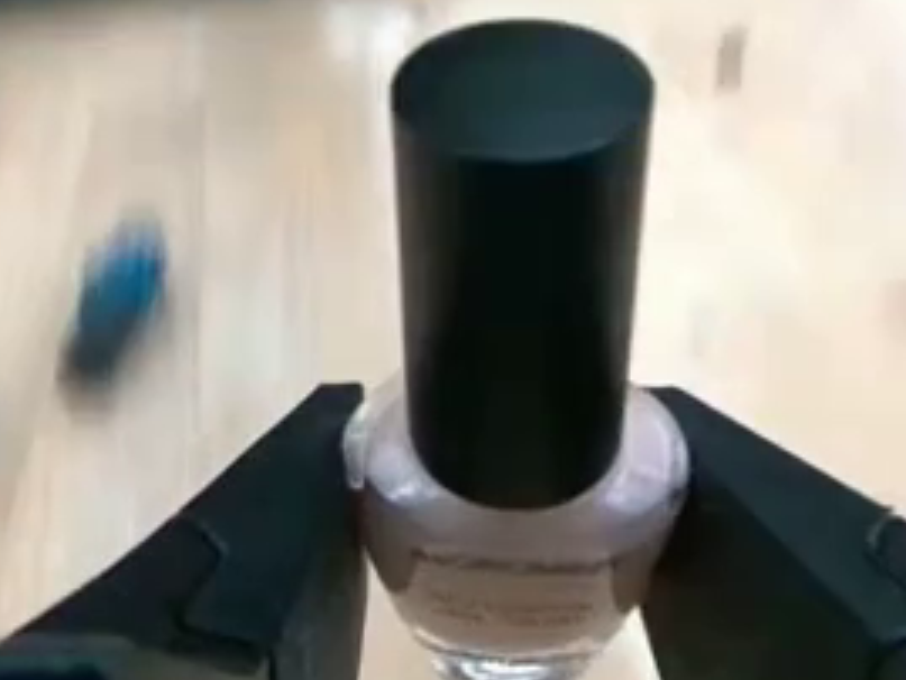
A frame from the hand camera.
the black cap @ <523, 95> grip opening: 16 mm
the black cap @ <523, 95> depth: 70 mm
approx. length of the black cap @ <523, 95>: 35 mm
